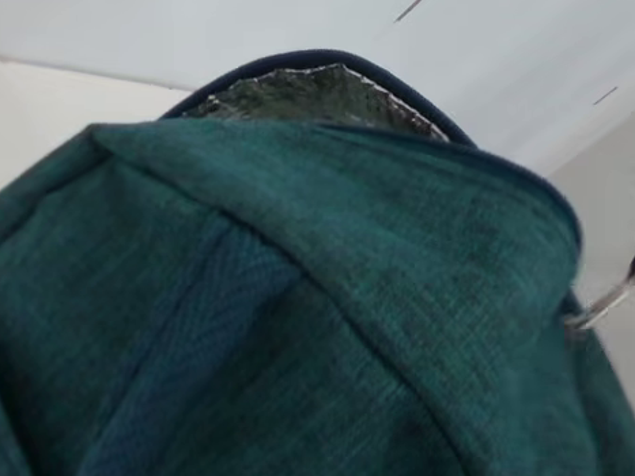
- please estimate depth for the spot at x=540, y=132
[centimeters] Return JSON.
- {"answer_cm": 124.8}
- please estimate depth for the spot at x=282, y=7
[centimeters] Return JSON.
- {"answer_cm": 53.1}
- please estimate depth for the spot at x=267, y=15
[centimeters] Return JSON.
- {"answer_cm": 53.0}
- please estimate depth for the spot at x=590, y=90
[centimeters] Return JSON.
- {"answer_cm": 118.2}
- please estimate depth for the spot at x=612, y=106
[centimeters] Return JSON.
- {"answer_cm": 138.4}
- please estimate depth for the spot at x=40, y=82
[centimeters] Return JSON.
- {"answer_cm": 44.6}
